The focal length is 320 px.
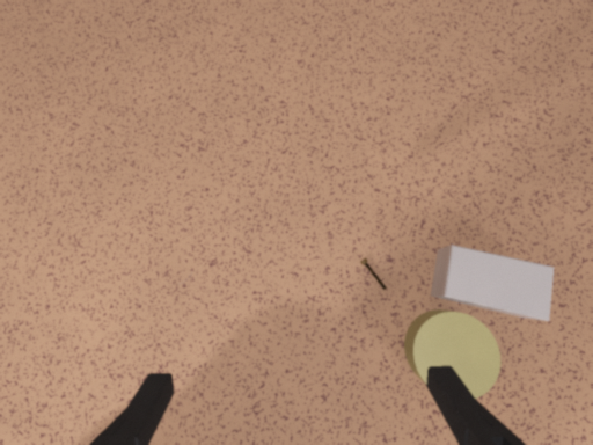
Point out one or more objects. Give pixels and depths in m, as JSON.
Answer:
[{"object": "block", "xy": [493, 282], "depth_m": 0.181}, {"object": "bolt", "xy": [371, 270], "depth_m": 0.209}, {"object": "cylinder", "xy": [453, 348], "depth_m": 0.179}]

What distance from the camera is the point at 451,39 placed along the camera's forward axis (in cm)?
24.3

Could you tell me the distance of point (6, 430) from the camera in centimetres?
21.0

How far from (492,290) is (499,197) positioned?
7.1 cm

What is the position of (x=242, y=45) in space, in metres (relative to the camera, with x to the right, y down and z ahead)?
(-0.043, -0.142, 0.258)

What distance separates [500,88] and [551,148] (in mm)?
55

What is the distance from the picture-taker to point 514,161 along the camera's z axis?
0.721 ft

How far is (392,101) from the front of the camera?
23.7cm

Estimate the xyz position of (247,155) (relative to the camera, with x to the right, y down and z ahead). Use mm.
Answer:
(-36, -49, 237)

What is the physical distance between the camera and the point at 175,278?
222mm

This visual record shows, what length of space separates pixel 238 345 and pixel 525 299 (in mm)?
172

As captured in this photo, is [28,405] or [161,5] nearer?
[28,405]

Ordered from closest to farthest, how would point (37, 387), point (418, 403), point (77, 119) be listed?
point (418, 403)
point (37, 387)
point (77, 119)

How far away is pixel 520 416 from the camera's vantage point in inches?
7.40

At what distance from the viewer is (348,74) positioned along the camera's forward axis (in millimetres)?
244

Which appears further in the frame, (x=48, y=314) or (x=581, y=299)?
(x=48, y=314)

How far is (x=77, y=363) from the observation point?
8.49 inches

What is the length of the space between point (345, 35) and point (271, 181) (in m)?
0.132
